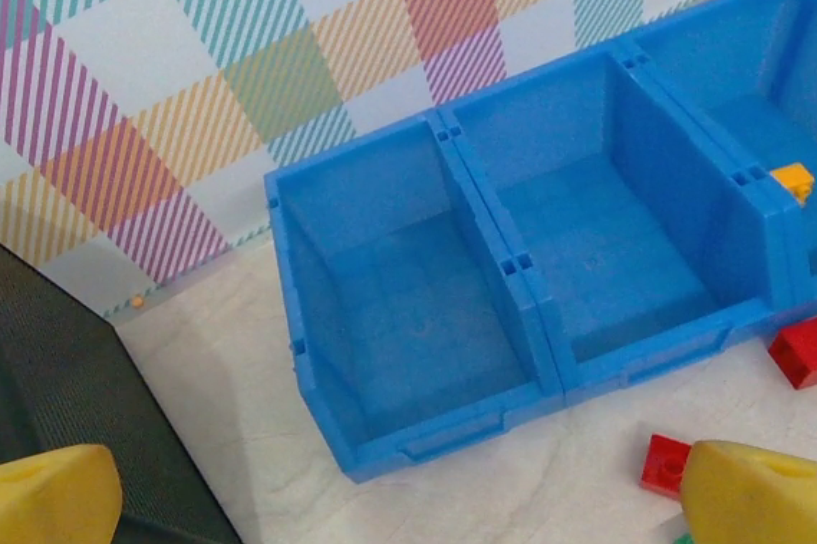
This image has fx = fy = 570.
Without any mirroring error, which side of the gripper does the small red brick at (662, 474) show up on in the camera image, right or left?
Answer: right
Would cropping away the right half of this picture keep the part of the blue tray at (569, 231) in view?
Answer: no
